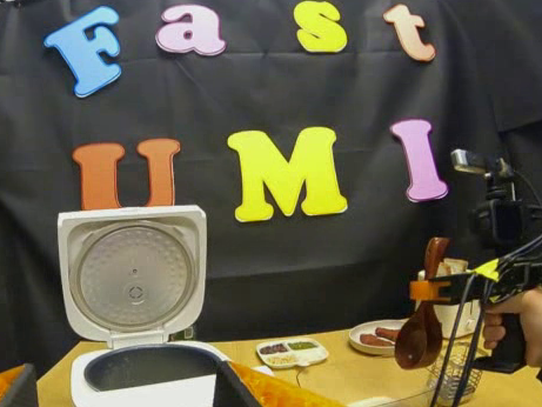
Depth ordering question: the surface at [7, 264] in front of the surface at [348, 60] relative to the camera? -> yep
What's the depth to the surface at [434, 357] (centimeters)? Reply in plain English. -> It's 42.2 centimeters away.
Would the surface at [231, 57] be more than 200 centimeters from the camera in this shot? -> nope
